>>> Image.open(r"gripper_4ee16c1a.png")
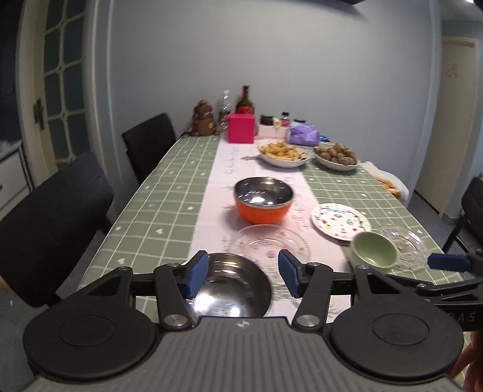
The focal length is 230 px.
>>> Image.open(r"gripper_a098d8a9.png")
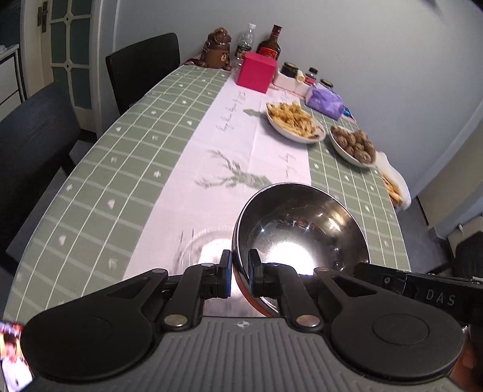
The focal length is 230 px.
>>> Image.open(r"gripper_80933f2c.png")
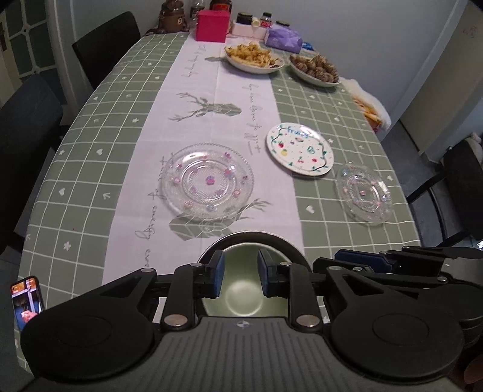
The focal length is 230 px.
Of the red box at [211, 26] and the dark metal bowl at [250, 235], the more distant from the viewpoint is the red box.
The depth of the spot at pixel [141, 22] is 71.6 centimetres.
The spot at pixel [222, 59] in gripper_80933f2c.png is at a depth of 62.2 centimetres.
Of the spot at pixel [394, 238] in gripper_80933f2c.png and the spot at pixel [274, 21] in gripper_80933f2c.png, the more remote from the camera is the spot at pixel [274, 21] in gripper_80933f2c.png.
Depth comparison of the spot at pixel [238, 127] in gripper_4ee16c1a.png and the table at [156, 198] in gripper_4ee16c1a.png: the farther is the spot at pixel [238, 127] in gripper_4ee16c1a.png.
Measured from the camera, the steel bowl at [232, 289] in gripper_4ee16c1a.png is 28.3 centimetres away.
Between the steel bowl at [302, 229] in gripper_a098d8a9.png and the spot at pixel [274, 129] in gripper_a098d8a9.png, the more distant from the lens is the spot at pixel [274, 129] in gripper_a098d8a9.png.
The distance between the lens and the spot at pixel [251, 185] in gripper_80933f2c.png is 38.1 centimetres.
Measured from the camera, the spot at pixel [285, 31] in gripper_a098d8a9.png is 73.4 centimetres away.
